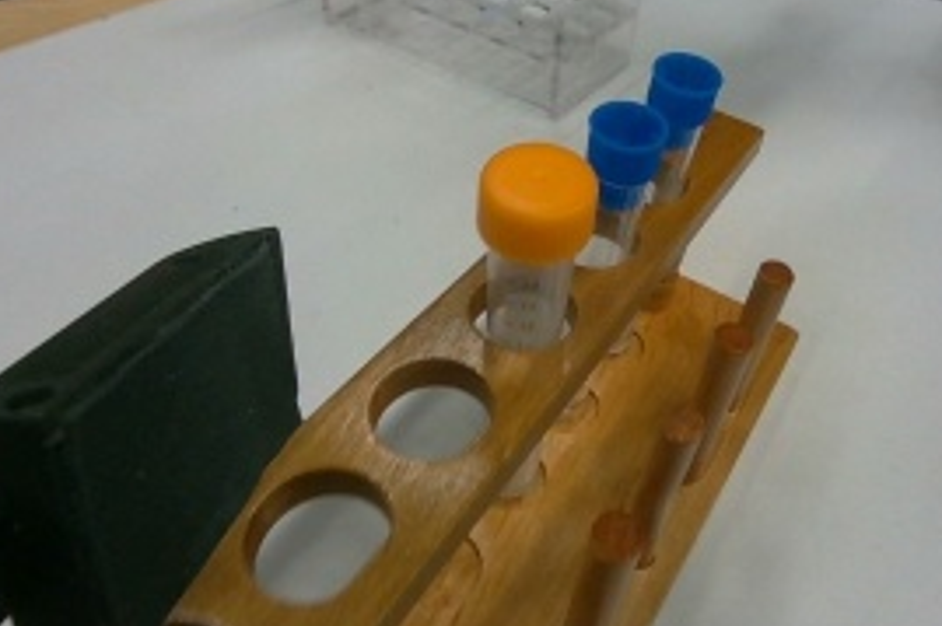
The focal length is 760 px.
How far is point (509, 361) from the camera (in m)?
0.150
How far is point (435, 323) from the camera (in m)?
0.155
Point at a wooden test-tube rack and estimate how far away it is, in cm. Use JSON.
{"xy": [471, 578], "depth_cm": 18.7}
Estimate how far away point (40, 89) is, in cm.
34.7
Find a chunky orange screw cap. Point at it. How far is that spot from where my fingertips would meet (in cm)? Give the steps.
Where the fingertips would meet: at (657, 275), depth ~ 11.2 cm
Chunky orange screw cap: at (541, 183), depth ~ 12.9 cm
Ahead = object depth - fingertip depth = 12.9 - 11.2 = 1.7 cm
Right of the fingertips ~ -1.8 cm
Down from the fingertips ~ -1.5 cm
Straight-line distance = sqrt(ahead**2 + right**2 + down**2) = sqrt(1.7**2 + (-1.8)**2 + (-1.5)**2) = 2.9 cm
